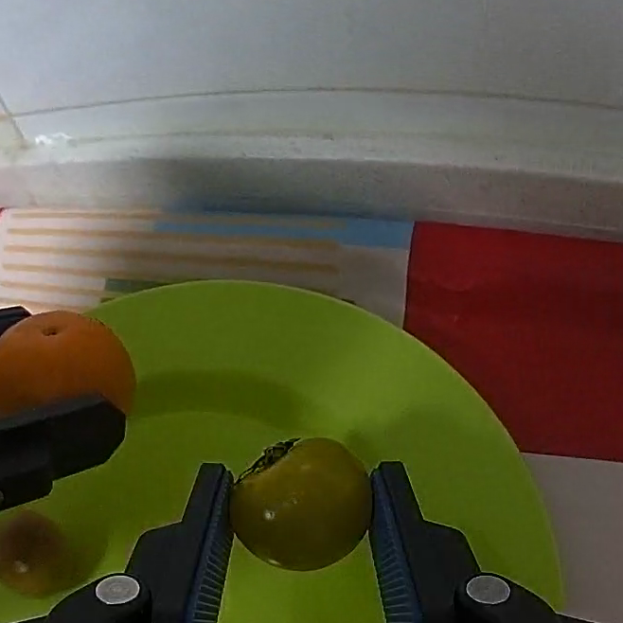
Which is the closer of the two, the small yellow fruit near 299,507 or the bigger orange near 52,357?
the small yellow fruit
open gripper how much for the small yellow fruit near 299,507?
about 2.6 cm
How far into the scene is the green plate near 241,365, counting from the camera?
about 18.7 cm
